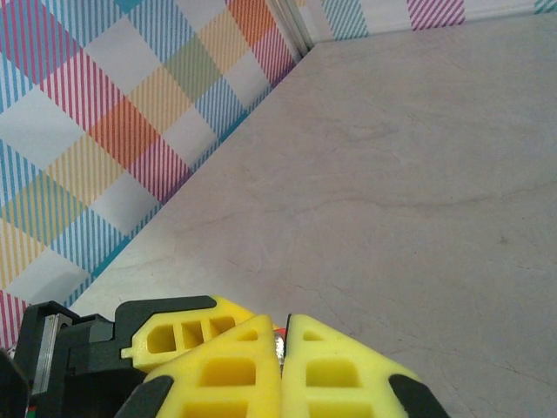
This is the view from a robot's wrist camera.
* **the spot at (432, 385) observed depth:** 24 cm
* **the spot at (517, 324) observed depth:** 24 cm
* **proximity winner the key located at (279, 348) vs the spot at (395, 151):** the key located at (279, 348)
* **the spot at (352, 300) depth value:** 32 cm
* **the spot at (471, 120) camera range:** 38 cm
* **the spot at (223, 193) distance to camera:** 54 cm
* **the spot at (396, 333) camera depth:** 28 cm
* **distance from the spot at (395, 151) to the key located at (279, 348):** 38 cm
